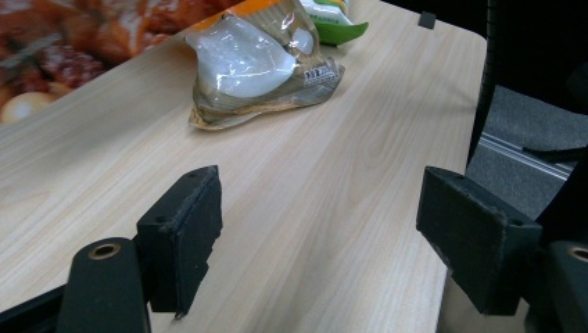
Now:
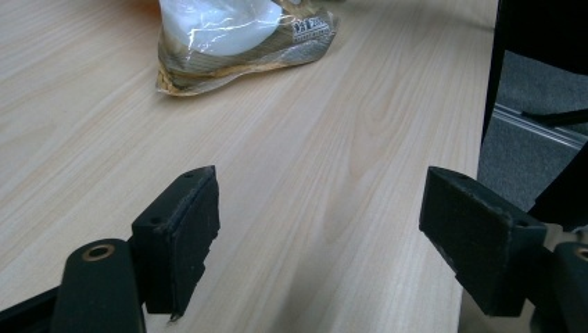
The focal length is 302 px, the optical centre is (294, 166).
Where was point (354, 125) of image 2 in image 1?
[354, 159]
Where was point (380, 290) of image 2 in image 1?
[371, 299]
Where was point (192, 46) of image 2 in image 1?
[220, 89]
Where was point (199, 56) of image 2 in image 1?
[225, 97]
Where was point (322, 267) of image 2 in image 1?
[322, 277]
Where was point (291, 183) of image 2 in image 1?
[299, 207]
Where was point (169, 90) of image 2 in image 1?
[199, 124]
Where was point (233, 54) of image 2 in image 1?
[254, 96]
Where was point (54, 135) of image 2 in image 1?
[105, 158]
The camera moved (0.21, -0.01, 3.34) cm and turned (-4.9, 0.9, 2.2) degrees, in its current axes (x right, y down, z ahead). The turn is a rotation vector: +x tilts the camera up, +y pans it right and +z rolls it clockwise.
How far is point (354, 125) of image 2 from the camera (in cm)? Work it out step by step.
Match in image 1: (354, 159)
Lens distortion: small
With the camera's turn undone = (354, 159) rotated by (4.9, -0.9, -2.2) degrees = (349, 131)
Disparity in y = 131 - 125 = 6 px, too small to triangulate
Depth by eye ≈ 19.9 cm
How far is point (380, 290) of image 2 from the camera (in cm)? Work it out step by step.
Match in image 1: (371, 299)
Lens distortion: small
With the camera's turn undone = (371, 299) rotated by (4.9, -0.9, -2.2) degrees = (368, 266)
Disparity in y = 266 - 290 = -24 px
Pixels from centre = 266 - 166 = 100 px
Depth = (focal length * move down - pixels from centre * move ahead) / disparity = (302 * (-0.01) - 100 * 3.34) / (-24) = (-3.02 - 334) / (-24) = -337.02 / (-24) = 14.0 cm
